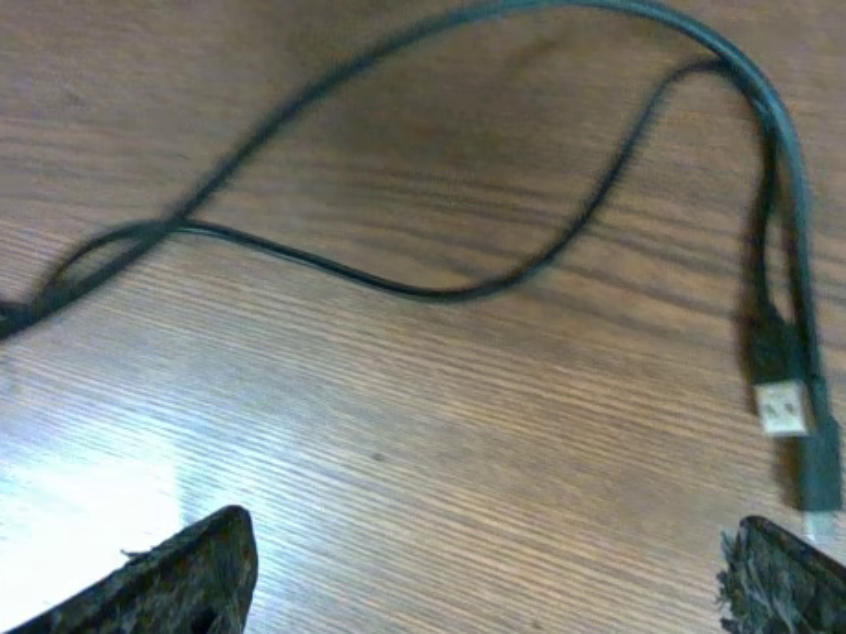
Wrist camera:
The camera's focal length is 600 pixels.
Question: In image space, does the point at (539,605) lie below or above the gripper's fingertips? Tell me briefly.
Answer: In the shot, the point at (539,605) is below the gripper's fingertips.

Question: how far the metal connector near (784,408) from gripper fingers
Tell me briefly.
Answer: It's 10.3cm.

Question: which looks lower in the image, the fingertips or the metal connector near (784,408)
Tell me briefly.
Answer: In the image, the fingertips appear lower than the metal connector near (784,408).

